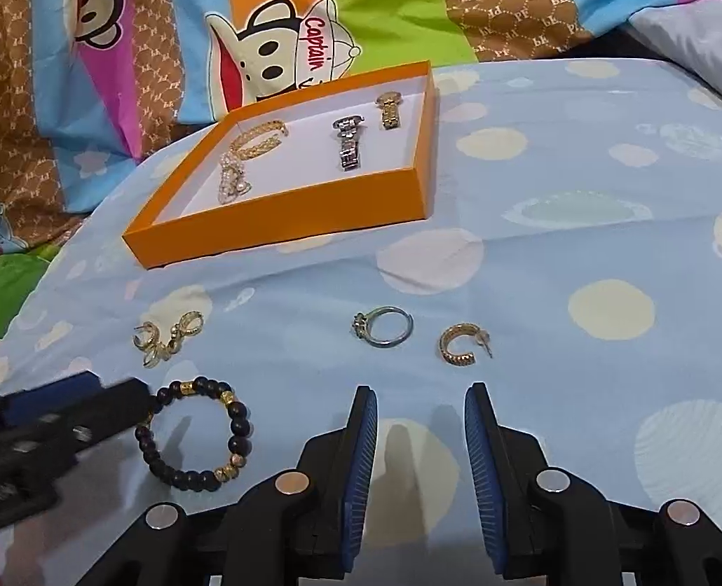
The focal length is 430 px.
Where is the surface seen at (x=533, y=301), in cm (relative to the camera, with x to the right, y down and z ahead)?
(6.9, 0.3, 16.6)

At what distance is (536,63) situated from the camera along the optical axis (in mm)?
357

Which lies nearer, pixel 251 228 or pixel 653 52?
pixel 251 228

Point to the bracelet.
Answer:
[194,433]

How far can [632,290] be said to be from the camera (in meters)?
0.151

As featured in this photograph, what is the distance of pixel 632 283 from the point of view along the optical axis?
0.154 metres

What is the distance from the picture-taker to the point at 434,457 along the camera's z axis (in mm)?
136

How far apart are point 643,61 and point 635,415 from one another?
0.383m

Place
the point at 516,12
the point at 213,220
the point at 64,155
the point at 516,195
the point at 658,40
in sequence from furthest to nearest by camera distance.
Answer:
the point at 64,155
the point at 516,12
the point at 658,40
the point at 213,220
the point at 516,195

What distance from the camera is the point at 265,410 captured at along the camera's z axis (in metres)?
0.174

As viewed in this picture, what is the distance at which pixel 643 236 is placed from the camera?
0.552 ft

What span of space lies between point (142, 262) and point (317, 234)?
0.467 feet

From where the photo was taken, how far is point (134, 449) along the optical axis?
0.599 feet

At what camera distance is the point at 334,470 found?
0.086m

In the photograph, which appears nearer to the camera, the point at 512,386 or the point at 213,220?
the point at 512,386

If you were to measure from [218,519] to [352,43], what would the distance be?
1.847 feet

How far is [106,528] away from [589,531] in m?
0.198

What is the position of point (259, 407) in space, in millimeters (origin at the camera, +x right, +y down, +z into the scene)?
(-44, 48, 176)

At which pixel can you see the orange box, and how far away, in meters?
[292,222], 0.241 meters
